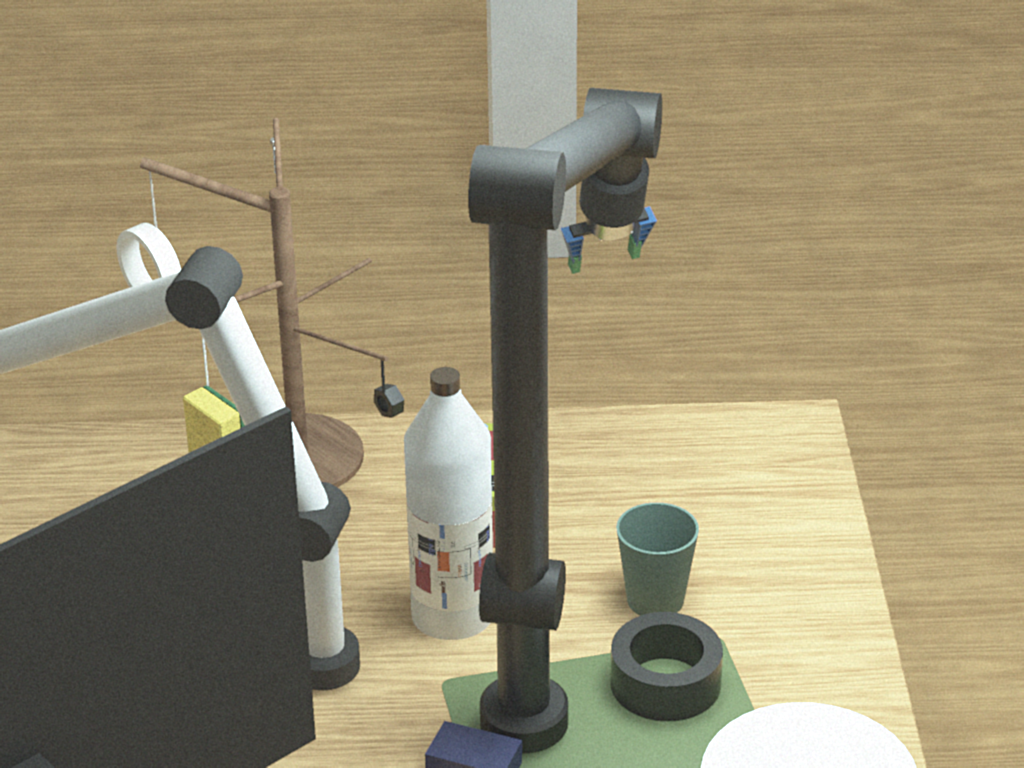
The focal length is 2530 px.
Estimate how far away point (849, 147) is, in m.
4.838
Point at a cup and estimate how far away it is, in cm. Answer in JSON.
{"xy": [656, 555], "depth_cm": 262.9}
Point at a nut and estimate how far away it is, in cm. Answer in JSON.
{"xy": [389, 401], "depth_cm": 272.2}
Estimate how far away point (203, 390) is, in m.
2.702
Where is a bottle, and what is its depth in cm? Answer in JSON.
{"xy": [447, 510], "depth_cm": 257.1}
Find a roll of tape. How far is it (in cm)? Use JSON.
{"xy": [666, 688], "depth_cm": 253.7}
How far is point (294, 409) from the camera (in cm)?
287.7
